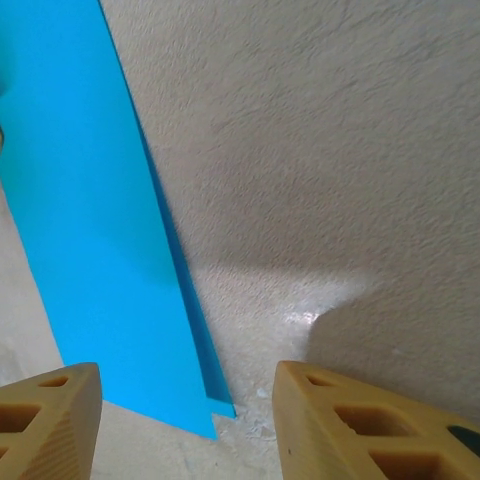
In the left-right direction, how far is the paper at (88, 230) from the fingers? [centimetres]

left 3.6cm

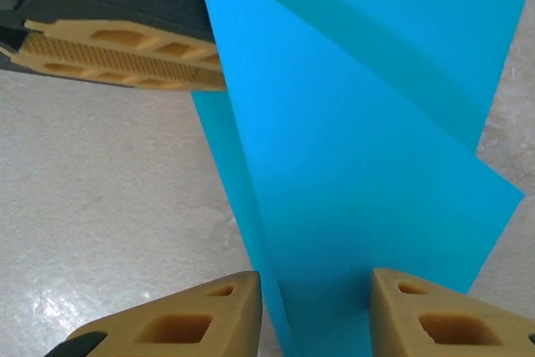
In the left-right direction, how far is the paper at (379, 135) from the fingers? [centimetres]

right 1.4cm

